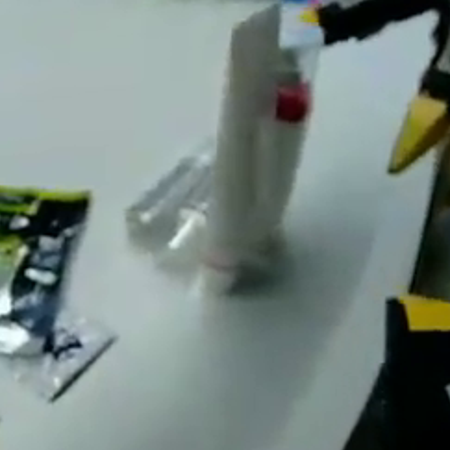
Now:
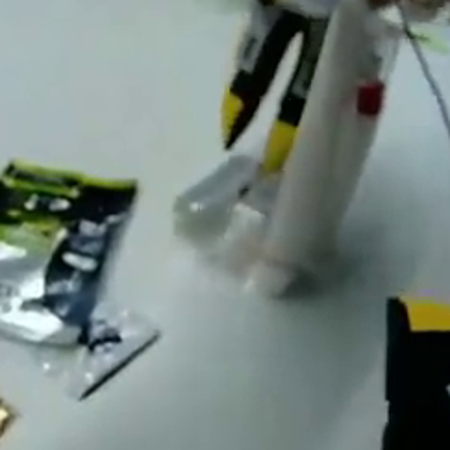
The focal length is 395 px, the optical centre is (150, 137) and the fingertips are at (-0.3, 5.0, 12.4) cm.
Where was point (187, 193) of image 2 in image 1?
[138, 204]
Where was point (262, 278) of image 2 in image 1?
[209, 278]
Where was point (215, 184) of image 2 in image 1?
[164, 191]
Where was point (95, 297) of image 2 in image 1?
[56, 308]
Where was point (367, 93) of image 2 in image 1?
[287, 101]
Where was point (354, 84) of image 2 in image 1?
[272, 93]
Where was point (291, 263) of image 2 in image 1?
[231, 263]
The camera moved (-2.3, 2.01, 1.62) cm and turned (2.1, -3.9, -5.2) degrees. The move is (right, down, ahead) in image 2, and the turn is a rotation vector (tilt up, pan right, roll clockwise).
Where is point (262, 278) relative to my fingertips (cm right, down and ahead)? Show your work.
In image 1: (209, 278)
Lens distortion: too large to triangulate
Depth ≈ 23.2 cm
Right of the camera ≈ 7.1 cm
Down from the camera ≈ 8.9 cm
From the fingertips = (right, down, depth) - fingertips = (7.1, 8.9, 23.2) - (-0.3, 5.0, 12.4) = (7.4, 3.9, 10.8) cm
Would closing now pinch that exact spot? no
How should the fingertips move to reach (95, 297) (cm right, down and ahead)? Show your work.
In image 1: (56, 308)
Lens distortion: too large to triangulate
Depth ≈ 22.3 cm
Right of the camera ≈ -3.3 cm
Down from the camera ≈ 9.6 cm
From the fingertips = (right, down, depth) - fingertips = (-3.3, 9.6, 22.3) - (-0.3, 5.0, 12.4) = (-3.0, 4.6, 9.9) cm
Would closing now pinch that exact spot? no
